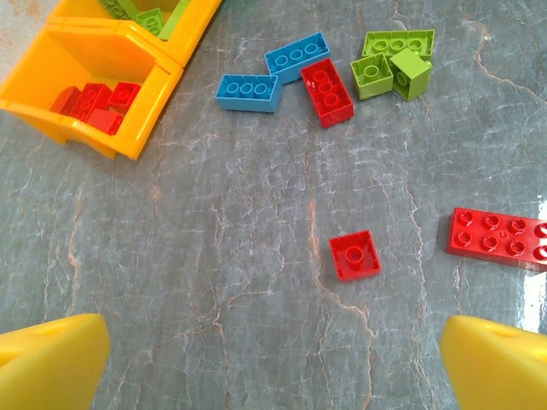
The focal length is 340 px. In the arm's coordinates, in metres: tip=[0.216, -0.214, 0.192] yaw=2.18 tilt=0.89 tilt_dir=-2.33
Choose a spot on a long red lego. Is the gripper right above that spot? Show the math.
Long red lego: at (500, 239)
Spot straight below the gripper: (336, 344)
Error right in the picture: about 0.122 m
Error up in the picture: about 0.066 m
Picture right, in the arm's axes = (cos(yaw), sin(yaw)) = (cos(2.18), sin(2.18)) = (-0.572, 0.820)
Picture up, in the arm's axes = (-sin(yaw), cos(yaw)) = (-0.820, -0.572)
Move = error right * picture right + error up * picture up = 0.122 * (-0.572, 0.820) + 0.066 * (-0.820, -0.572) = (-0.124, 0.062) m
New position = tip + move = (0.216, -0.214) + (-0.124, 0.062) = (0.092, -0.152) m
Length of the move = sqrt((-0.124)^2 + 0.062^2) = 0.139 m
Lined up (within 0.02 m)? 0.139 >= 0.02, so no
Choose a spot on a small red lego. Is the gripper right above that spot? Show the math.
Small red lego: at (355, 254)
Spot straight below the gripper: (336, 344)
Error right in the picture: about 0.020 m
Error up in the picture: about 0.064 m
Picture right, in the arm's axes = (cos(yaw), sin(yaw)) = (cos(2.18), sin(2.18)) = (-0.572, 0.820)
Picture up, in the arm's axes = (-sin(yaw), cos(yaw)) = (-0.820, -0.572)
Move = error right * picture right + error up * picture up = 0.020 * (-0.572, 0.820) + 0.064 * (-0.820, -0.572) = (-0.064, -0.020) m
New position = tip + move = (0.216, -0.214) + (-0.064, -0.020) = (0.152, -0.234) m
Length of the move = sqrt((-0.064)^2 + (-0.020)^2) = 0.067 m
Lined up (within 0.02 m)? 0.067 >= 0.02, so no
